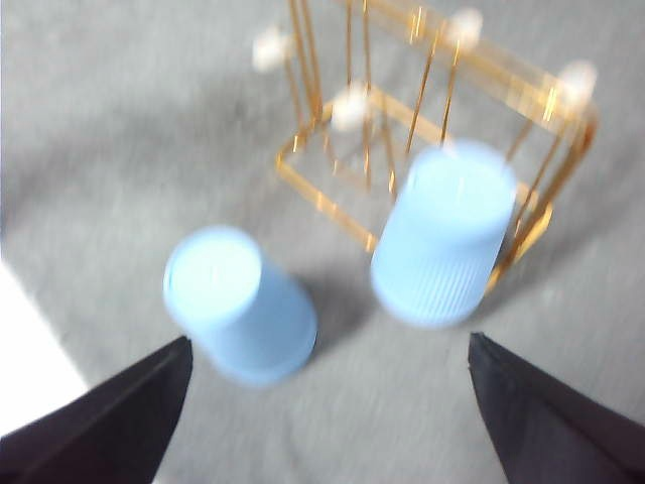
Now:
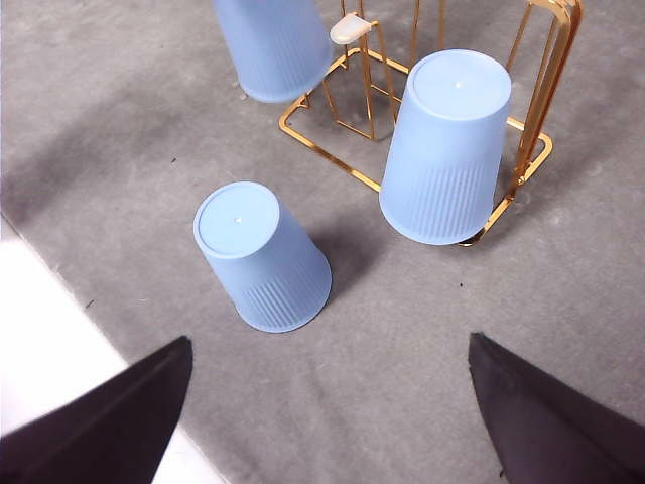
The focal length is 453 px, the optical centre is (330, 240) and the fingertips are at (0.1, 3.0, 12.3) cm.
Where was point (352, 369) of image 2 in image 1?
[329, 434]
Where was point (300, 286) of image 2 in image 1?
[282, 341]
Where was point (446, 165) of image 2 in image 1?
[443, 260]
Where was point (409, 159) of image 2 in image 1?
[404, 248]
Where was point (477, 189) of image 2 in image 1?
[472, 281]
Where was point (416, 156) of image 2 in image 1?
[412, 248]
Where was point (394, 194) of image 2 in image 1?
[387, 268]
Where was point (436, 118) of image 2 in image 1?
[434, 223]
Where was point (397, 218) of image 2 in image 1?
[389, 288]
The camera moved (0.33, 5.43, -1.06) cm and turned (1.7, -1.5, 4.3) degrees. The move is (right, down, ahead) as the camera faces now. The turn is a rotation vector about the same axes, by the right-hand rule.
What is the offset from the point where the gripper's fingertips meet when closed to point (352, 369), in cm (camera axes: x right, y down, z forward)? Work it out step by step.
Match in image 1: (329, 434)
Lens distortion: small
With the camera's turn undone = (329, 434) rotated by (-1.7, 1.5, -4.3) degrees = (356, 449)
Disparity in y = 449 - 369 = 80 px
Pixels from centre = 449 - 240 = 209 px
Depth = (focal length * move down - pixels from centre * move ahead) / disparity = (453 * 5.43 - 209 * (-1.06)) / 80 = (2459.79 - (-221.54)) / 80 = 2681.33 / 80 = 33.5 cm
Right of the camera = (x - centre x) * depth / focal length = (352 - 330) * 33.5 / 453 = 1.6 cm
Down from the camera = (y - centre y) * depth / focal length = (369 - 240) * 33.5 / 453 = 9.5 cm
From the fingertips = (right, down, depth) - fingertips = (1.6, 9.5, 33.5) - (0.1, 3.0, 12.3) = (1.5, 6.5, 21.2) cm
Between the fingers? no
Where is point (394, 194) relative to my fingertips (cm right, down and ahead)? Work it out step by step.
Match in image 1: (387, 268)
Lens distortion: small
With the camera's turn undone = (387, 268) rotated by (-1.7, 1.5, -4.3) degrees = (402, 277)
Disparity in y = 277 - 194 = 83 px
Pixels from centre = 277 - 240 = 37 px
Depth = (focal length * move down - pixels from centre * move ahead) / disparity = (453 * 5.43 - 37 * (-1.06)) / 83 = (2459.79 - (-39.22)) / 83 = 2499.01 / 83 = 30.1 cm
Right of the camera = (x - centre x) * depth / focal length = (394 - 330) * 30.1 / 453 = 4.3 cm
Down from the camera = (y - centre y) * depth / focal length = (194 - 240) * 30.1 / 453 = -3.1 cm
From the fingertips = (right, down, depth) - fingertips = (4.3, -3.1, 30.1) - (0.1, 3.0, 12.3) = (4.2, -6.1, 17.8) cm
Between the fingers? no
